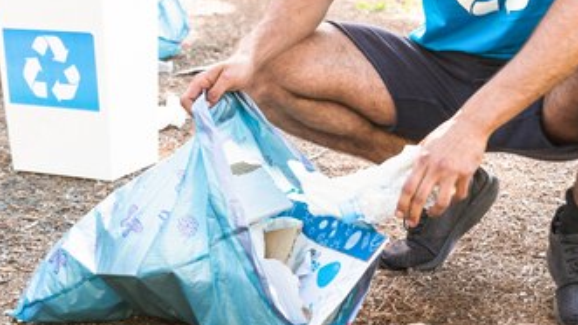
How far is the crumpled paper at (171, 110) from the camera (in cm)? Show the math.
Opposite edges: (173, 93), (173, 128)
True size ≈ 12.6 cm
Size in the image = 128 - 93 = 35 px
Focal length ≈ 960 px
Depth = focal length · true size / size in the image = 960 · 12.6 / 35 = 345.6 cm
